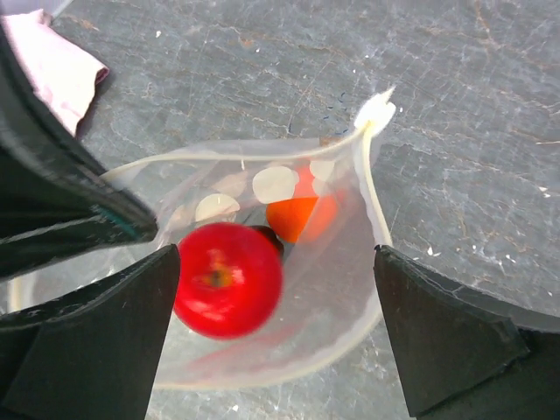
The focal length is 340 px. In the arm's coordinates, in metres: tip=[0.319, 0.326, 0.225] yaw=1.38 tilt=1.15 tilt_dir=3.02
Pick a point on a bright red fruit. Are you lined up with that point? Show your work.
Bright red fruit: pixel (230, 282)
Going straight down, the gripper lands at: (305, 278)
Error right in the image ≈ -0.035 m
Error up in the image ≈ -0.012 m
Image right, in the arm's axes = (cos(yaw), sin(yaw)) = (cos(1.38), sin(1.38)) = (0.190, 0.982)
Image up, in the arm's axes = (-sin(yaw), cos(yaw)) = (-0.982, 0.190)
Move = error right · image right + error up · image up = -0.035 · (0.190, 0.982) + (-0.012) · (-0.982, 0.190) = (0.005, -0.037) m
Goal = tip + move = (0.319, 0.326) + (0.005, -0.037) = (0.324, 0.289) m
Length of the move = √(0.005² + (-0.037)²) = 0.037 m
Lined up (within 0.02 m)? 0.037 ≥ 0.02, so no
